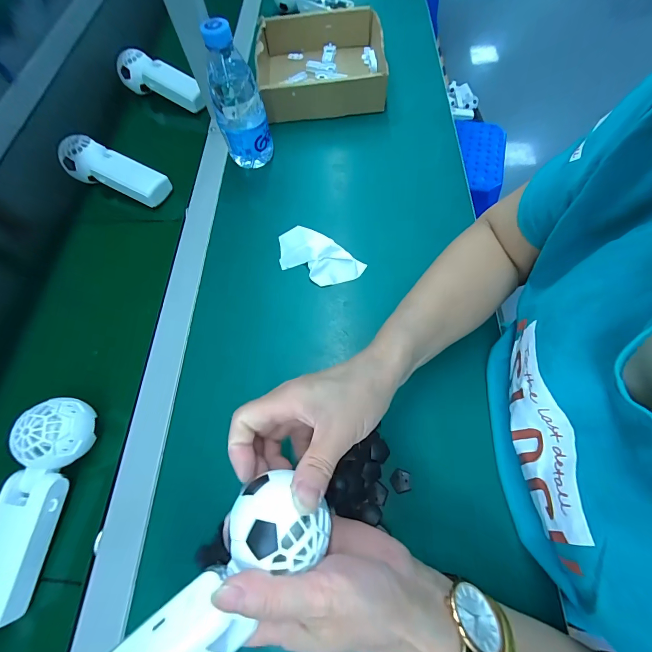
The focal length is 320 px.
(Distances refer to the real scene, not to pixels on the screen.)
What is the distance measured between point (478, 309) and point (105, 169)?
0.515m

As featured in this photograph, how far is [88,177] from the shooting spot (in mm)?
467

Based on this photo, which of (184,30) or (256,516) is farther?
(184,30)

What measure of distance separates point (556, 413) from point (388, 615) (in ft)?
0.533

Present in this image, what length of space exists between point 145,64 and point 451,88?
145.5 cm

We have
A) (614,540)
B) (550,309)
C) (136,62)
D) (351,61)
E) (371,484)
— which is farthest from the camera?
(351,61)

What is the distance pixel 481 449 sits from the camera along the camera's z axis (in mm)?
310

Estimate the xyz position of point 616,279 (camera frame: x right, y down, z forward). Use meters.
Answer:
(0.160, -0.026, 0.175)

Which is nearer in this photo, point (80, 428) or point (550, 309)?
point (550, 309)

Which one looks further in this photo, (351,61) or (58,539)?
(351,61)

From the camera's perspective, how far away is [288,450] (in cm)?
26.9

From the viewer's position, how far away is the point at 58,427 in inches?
11.56

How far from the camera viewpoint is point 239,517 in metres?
0.198

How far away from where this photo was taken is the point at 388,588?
18.4cm

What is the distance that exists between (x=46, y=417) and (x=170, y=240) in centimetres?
25.5

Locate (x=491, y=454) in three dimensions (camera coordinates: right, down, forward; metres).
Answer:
(0.156, 0.121, 0.308)

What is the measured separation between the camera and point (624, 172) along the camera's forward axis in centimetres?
17.1

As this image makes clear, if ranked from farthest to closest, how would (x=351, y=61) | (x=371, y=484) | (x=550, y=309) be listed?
(x=351, y=61) → (x=371, y=484) → (x=550, y=309)

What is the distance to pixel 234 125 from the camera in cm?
40.2

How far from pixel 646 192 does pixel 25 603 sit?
52.9cm

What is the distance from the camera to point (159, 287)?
0.424 m

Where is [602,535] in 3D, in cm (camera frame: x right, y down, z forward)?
(14.9, 11.3, 17.6)

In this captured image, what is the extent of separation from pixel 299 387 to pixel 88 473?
27.9 cm
